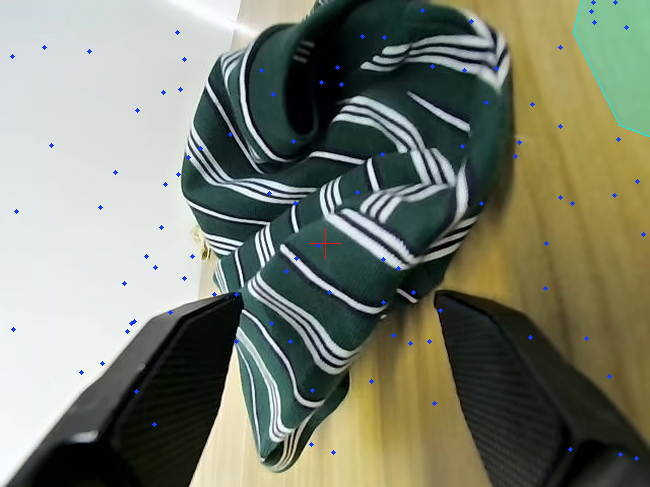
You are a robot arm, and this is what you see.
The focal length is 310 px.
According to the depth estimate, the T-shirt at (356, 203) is 9.8 cm from the camera.
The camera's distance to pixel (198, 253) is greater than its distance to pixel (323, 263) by 57.5 cm.
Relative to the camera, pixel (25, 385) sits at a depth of 48.1 cm.
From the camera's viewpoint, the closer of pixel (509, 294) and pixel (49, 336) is pixel (509, 294).
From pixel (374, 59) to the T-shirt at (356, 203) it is 5.6 cm.
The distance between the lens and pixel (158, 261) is 62.9 cm.
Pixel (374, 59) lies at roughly 11.1 cm from the camera.
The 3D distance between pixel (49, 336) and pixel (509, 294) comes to 68.2 cm.
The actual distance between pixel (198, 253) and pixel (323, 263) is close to 64.3 cm.
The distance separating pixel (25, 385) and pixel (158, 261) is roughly 28.1 cm.
